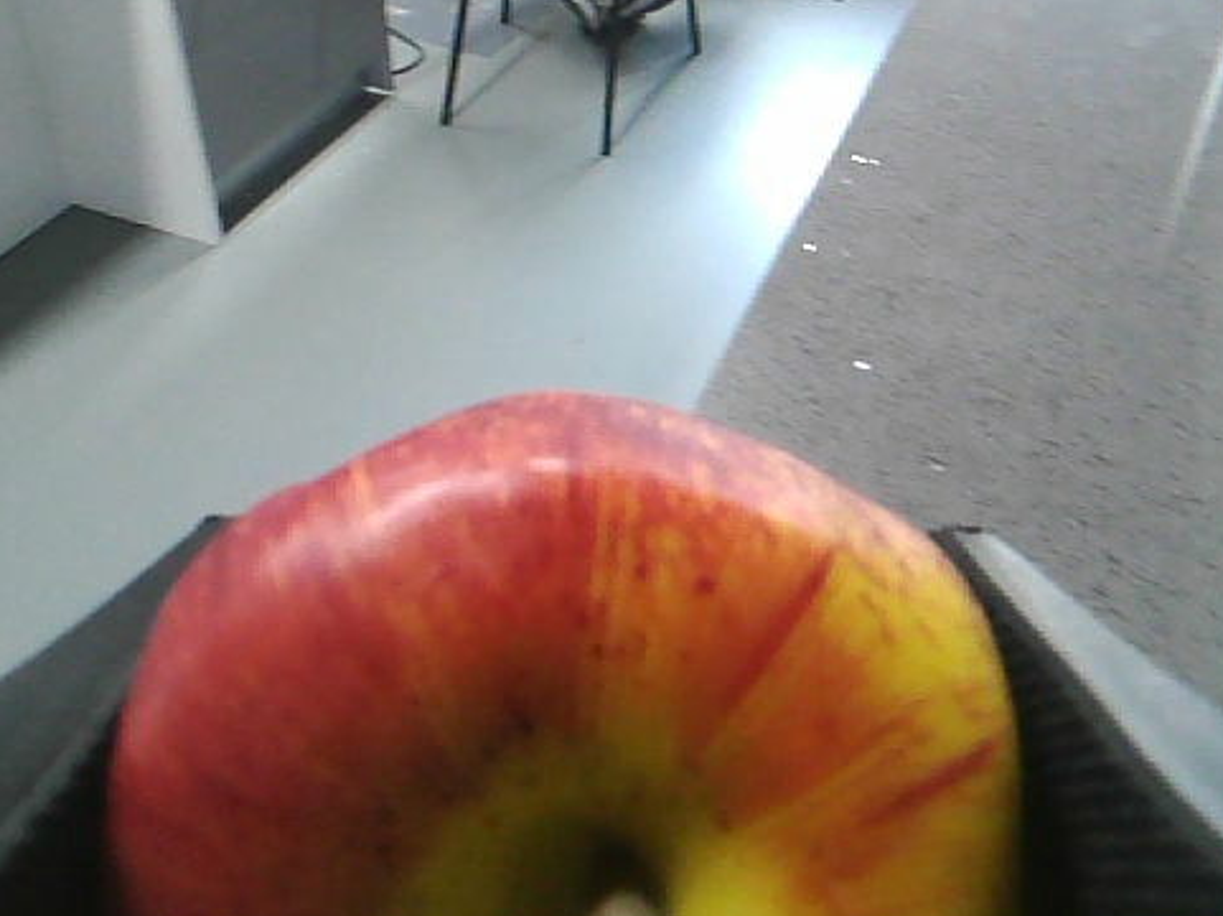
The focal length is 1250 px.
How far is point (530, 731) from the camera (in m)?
0.084
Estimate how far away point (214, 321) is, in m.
2.071
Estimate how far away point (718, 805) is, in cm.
8.5
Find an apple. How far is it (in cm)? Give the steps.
Location: (558, 673)
Edge pixels: (138, 670), (1003, 670)
Span in pixels = 1003 - 138 = 865 px
Physical span ≈ 6.2 cm
Distance = focal length * physical span / span in pixels = 1250 * 6.2 / 865 = 9.0 cm
